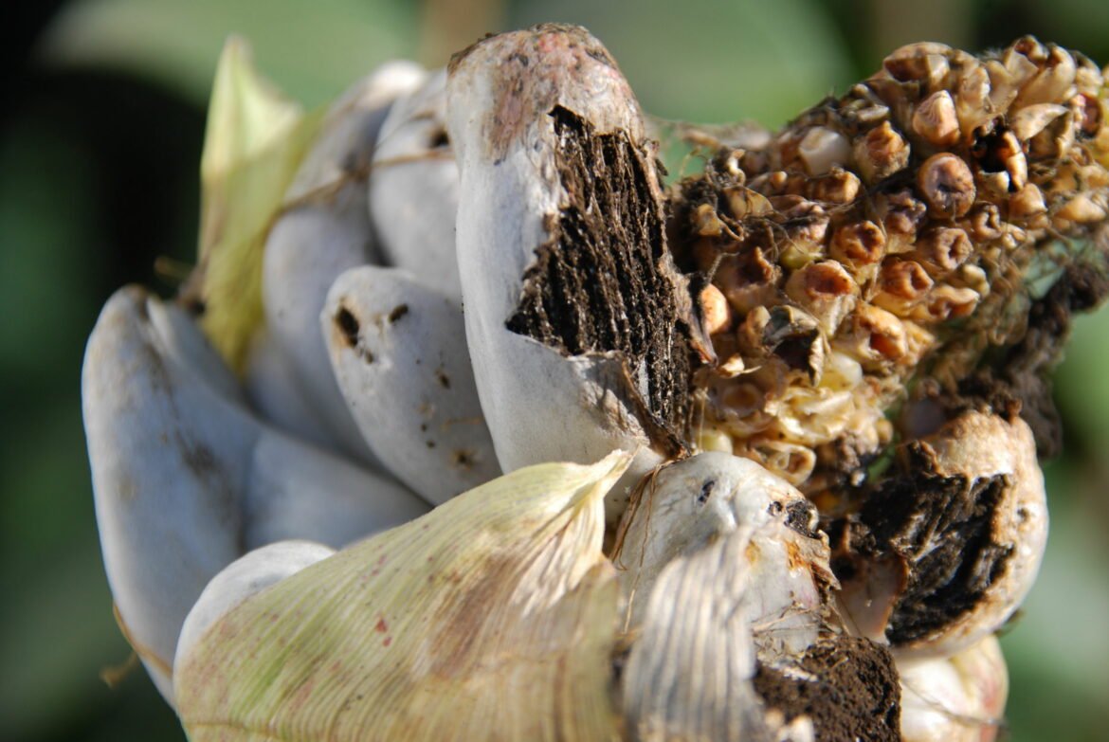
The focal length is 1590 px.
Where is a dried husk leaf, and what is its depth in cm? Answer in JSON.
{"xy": [430, 629], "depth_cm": 19.3}
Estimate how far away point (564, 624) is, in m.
0.187
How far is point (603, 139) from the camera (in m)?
0.210
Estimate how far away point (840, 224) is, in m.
0.226
